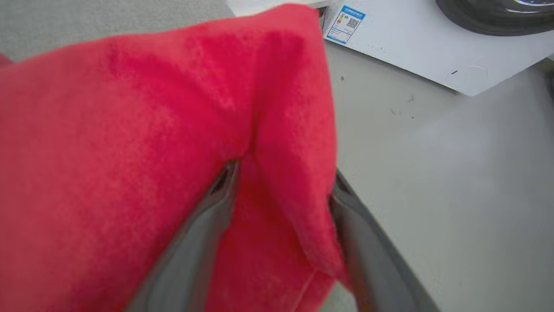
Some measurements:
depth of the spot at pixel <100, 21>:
132 mm.
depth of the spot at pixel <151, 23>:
143 mm.
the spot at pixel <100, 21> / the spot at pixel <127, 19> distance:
16 mm.
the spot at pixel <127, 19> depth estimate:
139 mm.
